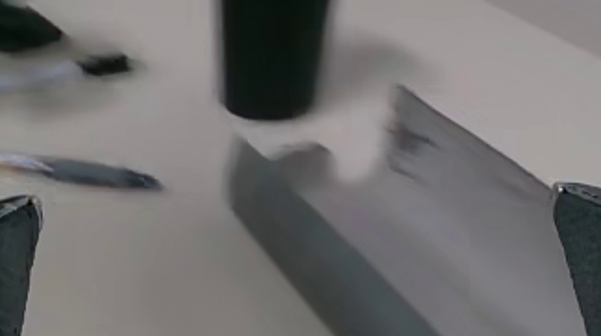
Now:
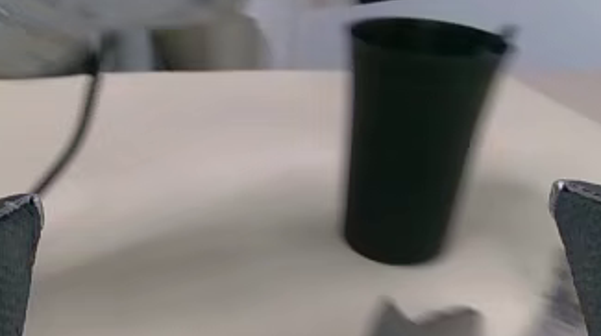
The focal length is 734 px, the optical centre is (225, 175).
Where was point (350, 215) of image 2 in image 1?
[227, 79]
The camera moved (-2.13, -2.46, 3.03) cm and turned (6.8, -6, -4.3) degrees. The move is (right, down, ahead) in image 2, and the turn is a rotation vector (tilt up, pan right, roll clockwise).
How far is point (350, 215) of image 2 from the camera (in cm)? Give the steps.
Match in image 1: (227, 79)
Lens distortion: small
Corrected for the turn = (227, 79) rotated by (-6.8, 6, 4.3) degrees = (308, 170)
Disparity in y = 170 - 215 = -45 px
Pixels from centre = 170 - 175 = -5 px
Depth = (focal length * move down - pixels from centre * move ahead) / disparity = (734 * (-2.46) - (-5) * 3.03) / (-45) = (-1805.64 - (-15.15)) / (-45) = -1790.49 / (-45) = 39.8 cm
